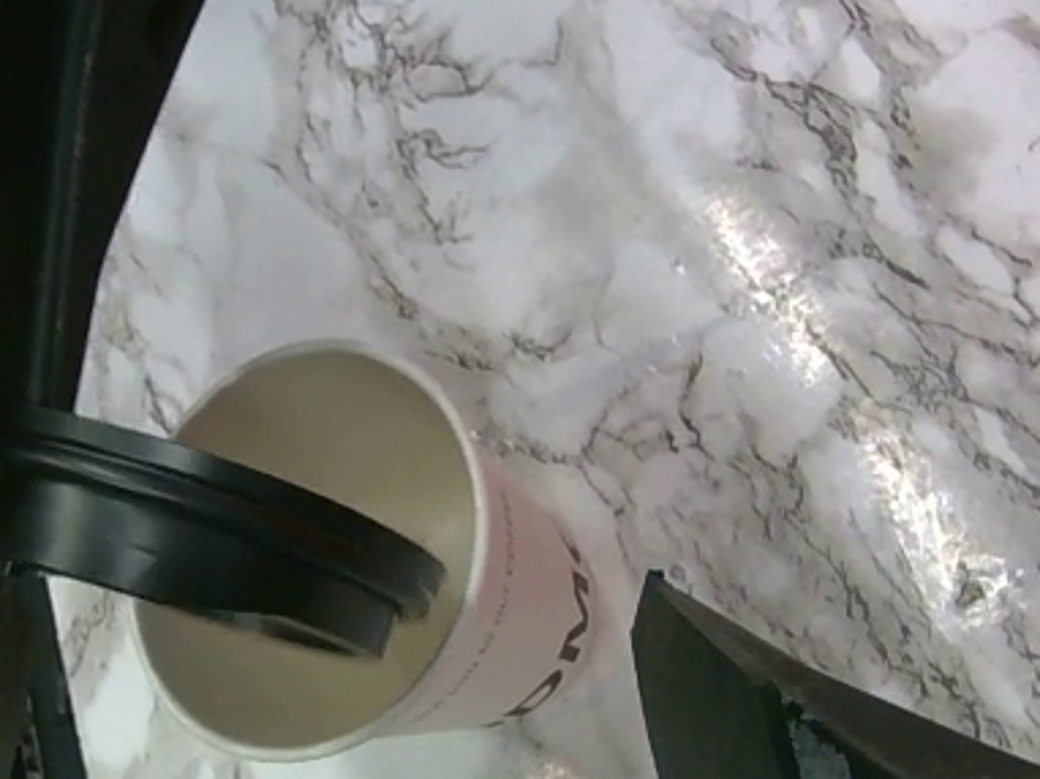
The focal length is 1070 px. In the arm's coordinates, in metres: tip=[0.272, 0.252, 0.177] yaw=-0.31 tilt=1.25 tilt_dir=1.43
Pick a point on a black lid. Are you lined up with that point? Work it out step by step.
Black lid: pixel (161, 521)
Spot straight below the gripper: (357, 630)
Offset right in the image ≈ -0.017 m
Offset up in the image ≈ 0.013 m
Image right, in the arm's axes = (cos(yaw), sin(yaw)) = (cos(-0.31), sin(-0.31)) = (0.952, -0.305)
Image up, in the arm's axes = (-sin(yaw), cos(yaw)) = (0.305, 0.952)
Move = offset right × image right + offset up × image up = -0.017 × (0.952, -0.305) + 0.013 × (0.305, 0.952) = (-0.012, 0.018) m
New position = tip + move = (0.272, 0.252) + (-0.012, 0.018) = (0.260, 0.270) m
Length of the move = √((-0.012)² + 0.018²) = 0.022 m
Lined up (within 0.02 m)? 0.022 ≥ 0.02, so no
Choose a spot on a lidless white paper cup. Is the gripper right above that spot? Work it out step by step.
Lidless white paper cup: pixel (344, 420)
Spot straight below the gripper: (357, 630)
Offset right in the image ≈ -0.033 m
Offset up in the image ≈ 0.059 m
Image right, in the arm's axes = (cos(yaw), sin(yaw)) = (cos(-0.31), sin(-0.31)) = (0.952, -0.305)
Image up, in the arm's axes = (-sin(yaw), cos(yaw)) = (0.305, 0.952)
Move = offset right × image right + offset up × image up = -0.033 × (0.952, -0.305) + 0.059 × (0.305, 0.952) = (-0.013, 0.066) m
New position = tip + move = (0.272, 0.252) + (-0.013, 0.066) = (0.259, 0.318) m
Length of the move = √((-0.013)² + 0.066²) = 0.067 m
Lined up (within 0.02 m)? 0.067 ≥ 0.02, so no
